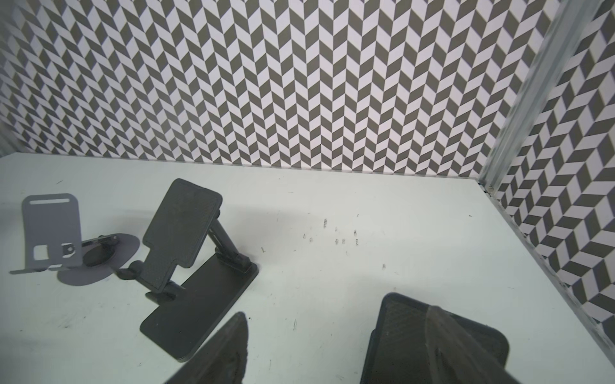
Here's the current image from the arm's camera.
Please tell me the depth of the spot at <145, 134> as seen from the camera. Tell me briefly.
The spot at <145, 134> sits about 20.1 inches away.

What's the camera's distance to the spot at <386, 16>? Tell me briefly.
I'd say 13.9 inches.

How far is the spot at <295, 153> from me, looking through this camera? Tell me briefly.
Around 19.6 inches.

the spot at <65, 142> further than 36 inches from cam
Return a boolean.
false

